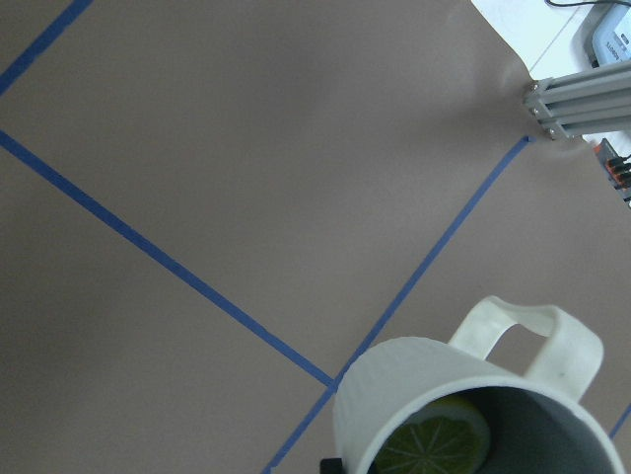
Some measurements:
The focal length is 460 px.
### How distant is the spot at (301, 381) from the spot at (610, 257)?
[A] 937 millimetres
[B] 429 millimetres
[B]

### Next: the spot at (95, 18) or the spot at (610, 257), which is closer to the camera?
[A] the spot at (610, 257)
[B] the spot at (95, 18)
[B]

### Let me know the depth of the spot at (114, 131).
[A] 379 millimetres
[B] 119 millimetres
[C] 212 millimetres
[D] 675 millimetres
[A]

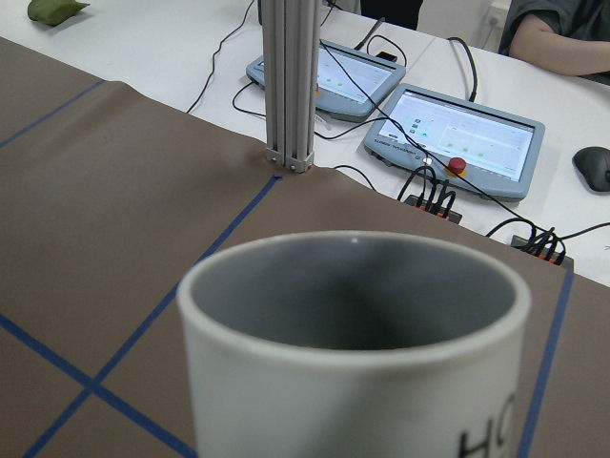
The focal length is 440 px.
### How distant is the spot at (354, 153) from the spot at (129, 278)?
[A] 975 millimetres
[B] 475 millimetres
[B]

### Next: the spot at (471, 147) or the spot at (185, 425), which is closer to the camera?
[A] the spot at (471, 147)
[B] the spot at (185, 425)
[B]

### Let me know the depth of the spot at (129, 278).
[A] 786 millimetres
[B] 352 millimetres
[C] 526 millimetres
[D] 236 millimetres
[C]

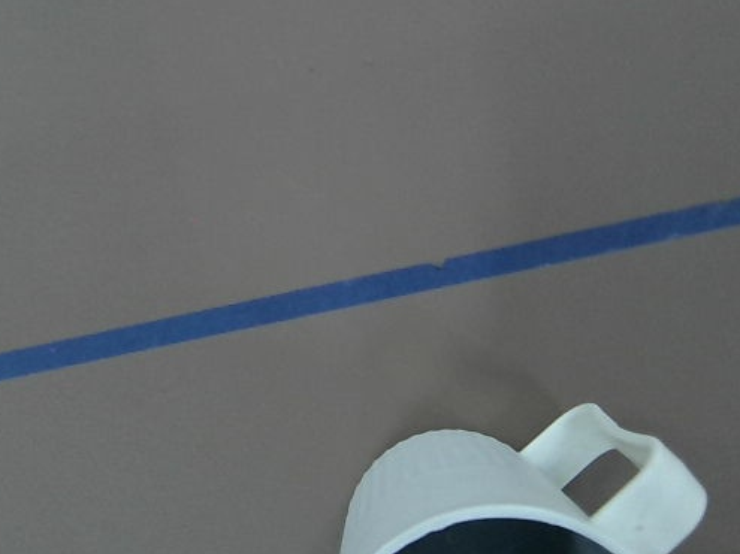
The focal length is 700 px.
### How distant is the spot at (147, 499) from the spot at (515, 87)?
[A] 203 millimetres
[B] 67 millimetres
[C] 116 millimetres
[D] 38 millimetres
[A]

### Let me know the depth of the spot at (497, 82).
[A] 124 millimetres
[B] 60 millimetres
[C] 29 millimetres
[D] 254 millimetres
[D]

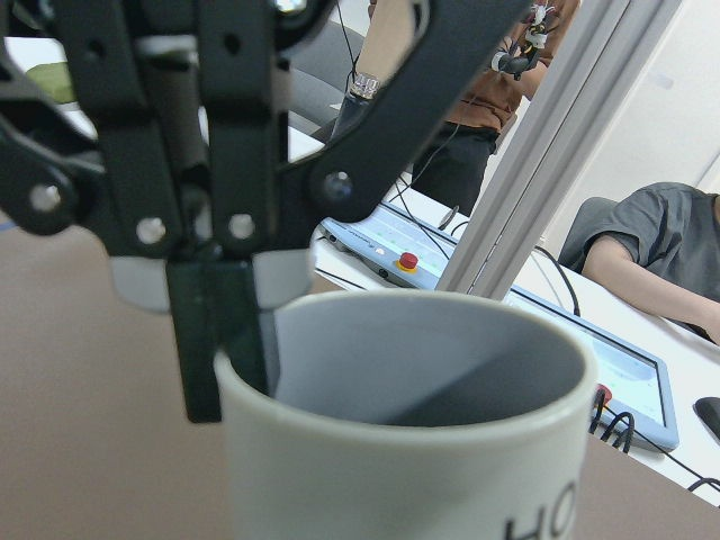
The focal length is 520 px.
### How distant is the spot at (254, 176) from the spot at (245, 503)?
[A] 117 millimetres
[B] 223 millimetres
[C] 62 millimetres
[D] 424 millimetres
[C]

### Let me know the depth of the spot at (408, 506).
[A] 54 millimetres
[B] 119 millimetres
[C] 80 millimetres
[C]

